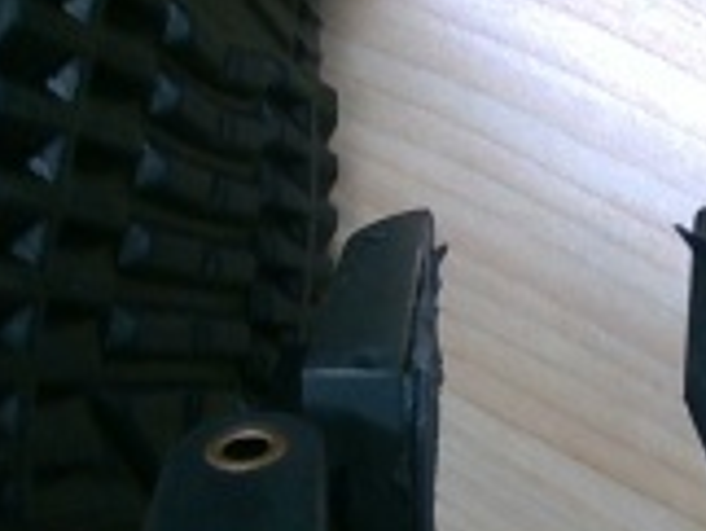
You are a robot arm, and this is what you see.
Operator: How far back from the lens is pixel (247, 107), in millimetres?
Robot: About 149 millimetres
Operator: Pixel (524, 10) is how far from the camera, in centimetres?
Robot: About 18.6 centimetres
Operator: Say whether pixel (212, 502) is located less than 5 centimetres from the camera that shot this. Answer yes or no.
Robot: No
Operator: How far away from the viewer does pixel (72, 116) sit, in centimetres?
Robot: About 11.1 centimetres
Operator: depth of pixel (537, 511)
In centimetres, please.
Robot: About 17.0 centimetres
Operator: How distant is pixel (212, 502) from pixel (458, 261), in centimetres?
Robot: About 11.9 centimetres
